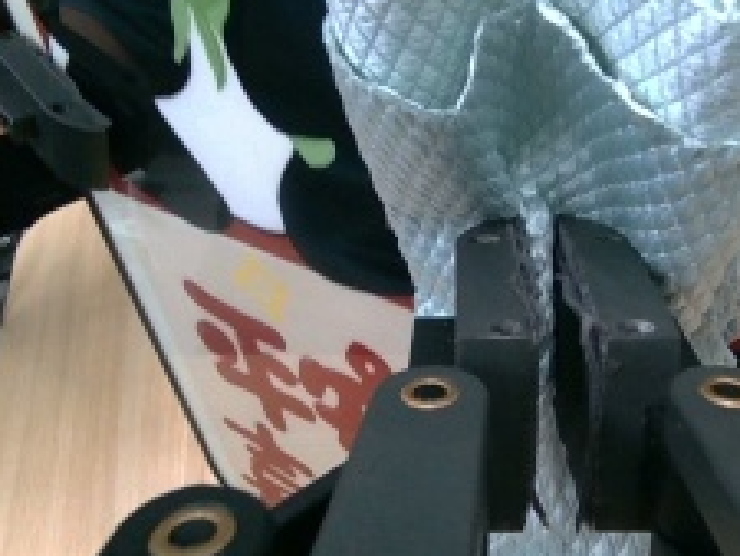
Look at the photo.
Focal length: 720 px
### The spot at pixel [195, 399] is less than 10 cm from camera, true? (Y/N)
N

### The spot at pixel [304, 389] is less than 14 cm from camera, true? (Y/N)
N

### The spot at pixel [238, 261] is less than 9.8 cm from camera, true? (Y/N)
N

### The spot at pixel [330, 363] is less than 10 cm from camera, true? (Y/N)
N

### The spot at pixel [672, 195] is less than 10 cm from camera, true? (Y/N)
Y

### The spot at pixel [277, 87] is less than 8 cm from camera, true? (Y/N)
N

